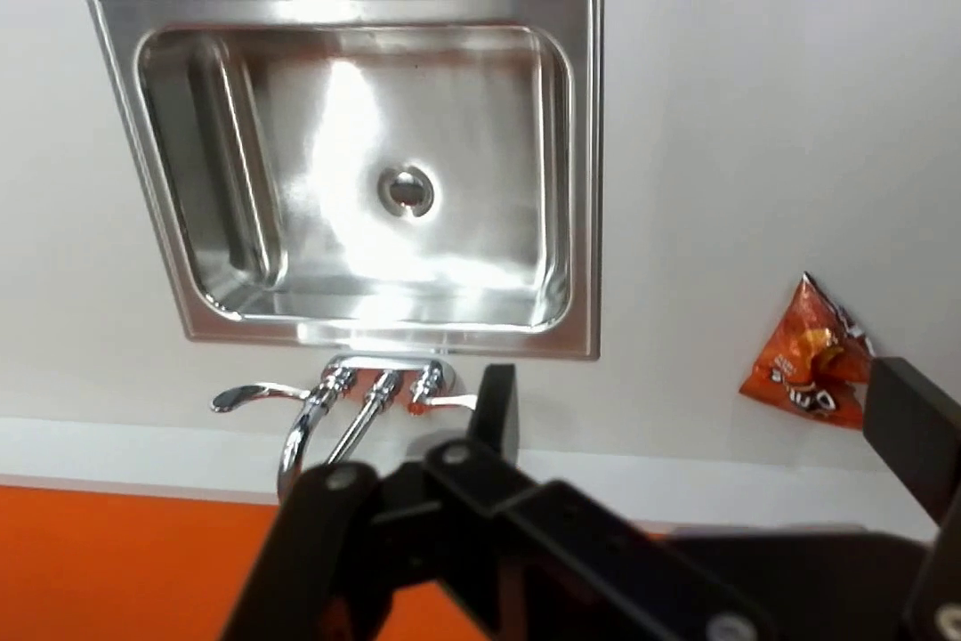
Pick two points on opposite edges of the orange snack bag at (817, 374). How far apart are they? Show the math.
Physical size ≈ 11.0 cm
Endpoints: (795, 414), (850, 317)
Size in pixels = √((850 − 795)² + (414 − 317)²) = 112 px
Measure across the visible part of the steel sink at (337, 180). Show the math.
Physical size ≈ 47.4 cm
Endpoints: (140, 180), (601, 180)
Size in pixels = 601 − 140 = 461 px
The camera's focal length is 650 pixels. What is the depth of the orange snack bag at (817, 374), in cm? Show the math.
Distance = focal length × physical size ÷ size in pixels = 650 × 11.0 ÷ 112 = 63.8 cm
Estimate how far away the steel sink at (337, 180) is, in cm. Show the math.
Distance = focal length × physical size ÷ size in pixels = 650 × 47.4 ÷ 461 = 66.8 cm
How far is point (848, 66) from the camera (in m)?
0.56
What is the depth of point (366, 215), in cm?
76.9
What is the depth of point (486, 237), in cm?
75.8
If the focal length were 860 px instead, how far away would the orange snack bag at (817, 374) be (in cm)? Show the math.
Distance = focal length × physical size ÷ size in pixels = 860 × 11.0 ÷ 112 = 84.5 cm
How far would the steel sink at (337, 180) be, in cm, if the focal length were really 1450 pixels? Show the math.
Distance = focal length × physical size ÷ size in pixels = 1450 × 47.4 ÷ 461 = 149.1 cm
